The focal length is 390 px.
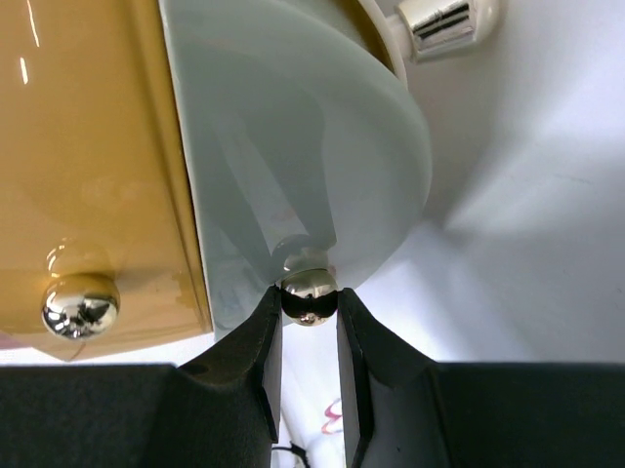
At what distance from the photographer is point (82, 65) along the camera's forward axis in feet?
0.21

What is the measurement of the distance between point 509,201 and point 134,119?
10.9 centimetres

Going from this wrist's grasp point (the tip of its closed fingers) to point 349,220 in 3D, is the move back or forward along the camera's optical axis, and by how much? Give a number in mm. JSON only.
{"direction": "back", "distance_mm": 31}

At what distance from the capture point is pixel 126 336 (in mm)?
163

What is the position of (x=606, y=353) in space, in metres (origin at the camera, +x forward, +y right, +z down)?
(0.100, 0.075, 0.030)

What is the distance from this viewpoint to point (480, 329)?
14.6 centimetres

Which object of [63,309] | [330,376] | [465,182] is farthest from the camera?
[330,376]

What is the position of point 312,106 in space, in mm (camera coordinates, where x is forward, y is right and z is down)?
(81, -1, -28)

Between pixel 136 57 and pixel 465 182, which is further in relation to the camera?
pixel 465 182

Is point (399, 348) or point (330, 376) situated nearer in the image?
point (399, 348)

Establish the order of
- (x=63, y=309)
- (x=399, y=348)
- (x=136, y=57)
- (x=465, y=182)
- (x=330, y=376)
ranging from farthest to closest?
(x=330, y=376) → (x=465, y=182) → (x=63, y=309) → (x=399, y=348) → (x=136, y=57)

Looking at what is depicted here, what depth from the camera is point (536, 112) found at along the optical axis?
0.353 feet

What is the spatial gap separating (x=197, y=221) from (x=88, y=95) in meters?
0.04

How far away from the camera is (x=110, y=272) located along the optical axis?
11.8 cm

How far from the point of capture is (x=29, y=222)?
3.61 inches

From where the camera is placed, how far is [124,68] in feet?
0.22

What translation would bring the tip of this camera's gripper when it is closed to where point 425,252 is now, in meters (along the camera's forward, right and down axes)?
(0.025, 0.051, -0.016)

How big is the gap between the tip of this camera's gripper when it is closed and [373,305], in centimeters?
10.0

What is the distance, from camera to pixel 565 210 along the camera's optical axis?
104 mm

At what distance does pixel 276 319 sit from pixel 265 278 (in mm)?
27

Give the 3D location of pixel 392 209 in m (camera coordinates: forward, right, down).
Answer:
(0.120, 0.023, -0.009)

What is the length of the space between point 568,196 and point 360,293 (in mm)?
165

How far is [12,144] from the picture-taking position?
74mm

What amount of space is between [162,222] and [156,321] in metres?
0.07

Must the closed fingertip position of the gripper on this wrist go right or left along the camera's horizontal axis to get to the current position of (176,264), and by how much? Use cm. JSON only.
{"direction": "left", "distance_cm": 4.3}

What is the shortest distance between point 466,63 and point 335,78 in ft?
0.24

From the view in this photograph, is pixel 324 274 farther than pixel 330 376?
No
